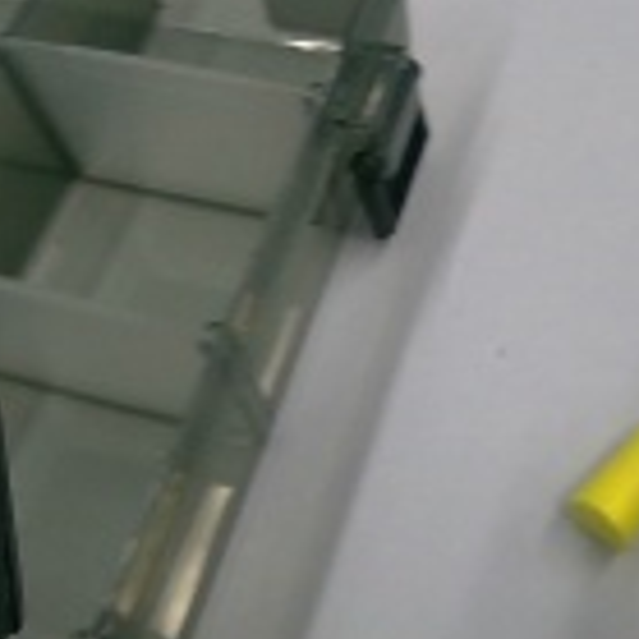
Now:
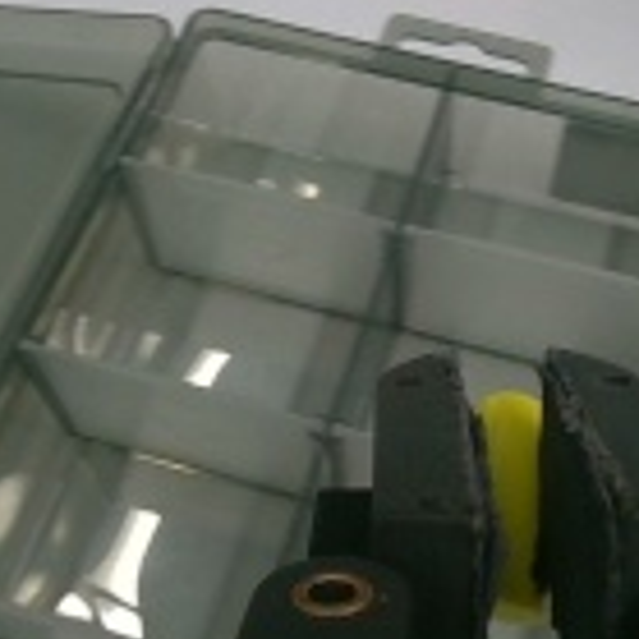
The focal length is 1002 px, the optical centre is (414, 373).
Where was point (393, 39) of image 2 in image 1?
out of view
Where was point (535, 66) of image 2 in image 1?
out of view
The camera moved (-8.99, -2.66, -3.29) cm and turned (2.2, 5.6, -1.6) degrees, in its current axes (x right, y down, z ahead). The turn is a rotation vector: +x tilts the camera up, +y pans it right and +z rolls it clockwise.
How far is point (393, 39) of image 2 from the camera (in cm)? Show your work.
Same point in image 1: out of view, so can't triangulate
Depth: about 25.1 cm
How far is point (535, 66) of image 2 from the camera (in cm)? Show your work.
Same point in image 1: out of view, so can't triangulate
Depth: about 24.7 cm
